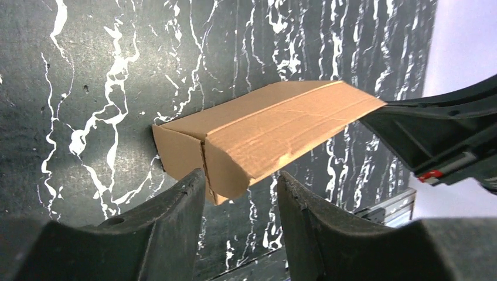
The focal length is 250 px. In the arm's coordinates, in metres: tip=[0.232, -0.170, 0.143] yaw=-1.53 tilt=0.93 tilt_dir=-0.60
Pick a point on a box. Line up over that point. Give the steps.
Box: pixel (275, 125)
Going straight down, the gripper lands at: (206, 160)
Offset right in the image ≈ 0.053 m
Offset up in the image ≈ 0.023 m
Image right, in the arm's axes = (cos(yaw), sin(yaw)) = (cos(-1.53), sin(-1.53)) = (0.041, -0.999)
Image up, in the arm's axes = (-sin(yaw), cos(yaw)) = (0.999, 0.041)
Move = offset right × image right + offset up × image up = 0.053 × (0.041, -0.999) + 0.023 × (0.999, 0.041) = (0.025, -0.052) m
Goal = tip + move = (0.232, -0.170) + (0.025, -0.052) = (0.257, -0.222) m
Distance to move = √(0.025² + (-0.052)²) = 0.058 m
Lined up already (within 0.02 m)? 0.058 ≥ 0.02, so no
